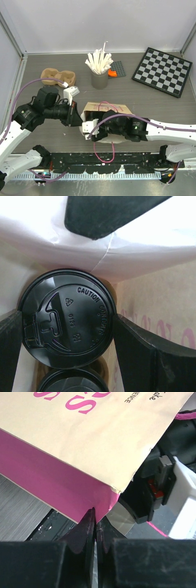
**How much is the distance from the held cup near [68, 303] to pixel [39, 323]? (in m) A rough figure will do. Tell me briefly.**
About 0.03m, straight-line.

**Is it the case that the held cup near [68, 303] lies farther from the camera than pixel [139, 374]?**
yes

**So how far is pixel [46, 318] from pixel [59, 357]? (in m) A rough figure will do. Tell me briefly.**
Approximately 0.03m.

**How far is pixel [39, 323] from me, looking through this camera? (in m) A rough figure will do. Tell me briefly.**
Estimated at 0.14m.

